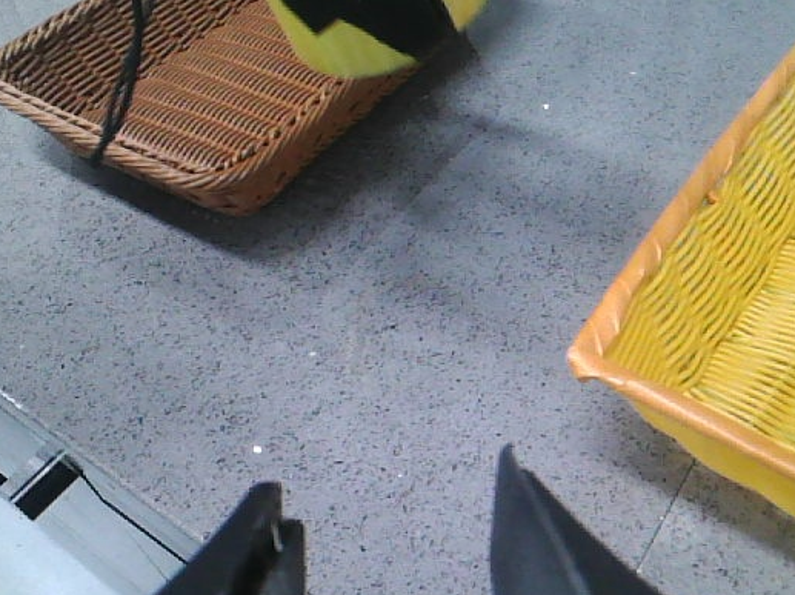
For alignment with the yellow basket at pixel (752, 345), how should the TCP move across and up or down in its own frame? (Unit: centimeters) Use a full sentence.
It's 17.6 cm right and 6.8 cm down in the gripper's frame.
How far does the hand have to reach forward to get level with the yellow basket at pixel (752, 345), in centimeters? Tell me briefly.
It's 24.6 cm.
